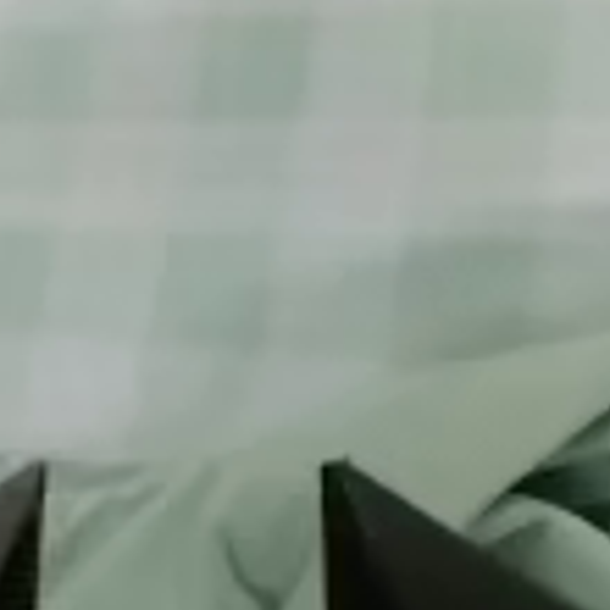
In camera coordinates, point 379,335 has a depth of 38 cm.
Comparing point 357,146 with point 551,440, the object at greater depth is point 357,146.
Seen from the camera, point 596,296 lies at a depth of 37 cm.
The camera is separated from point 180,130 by 42 cm.
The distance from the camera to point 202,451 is 38 cm.
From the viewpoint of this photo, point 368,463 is 36 cm away.
